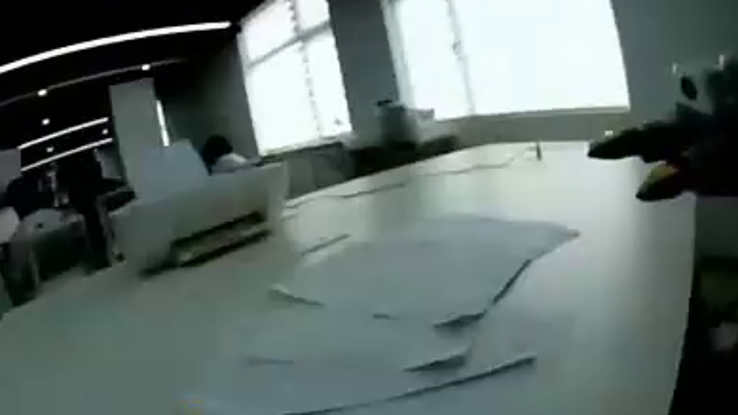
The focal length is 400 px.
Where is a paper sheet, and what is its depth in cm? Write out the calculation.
Position in the image: (441, 271)
Edge pixels: (290, 295), (547, 253)
Apparent size = √((547 − 290)² + (295 − 253)²) = 260 px
Physical size ≈ 33.6 cm
Distance = focal length × physical size / apparent size = 400 × 33.6 / 260 = 51.7 cm
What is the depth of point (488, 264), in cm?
48.0
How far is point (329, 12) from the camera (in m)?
3.06
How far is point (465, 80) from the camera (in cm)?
256.1
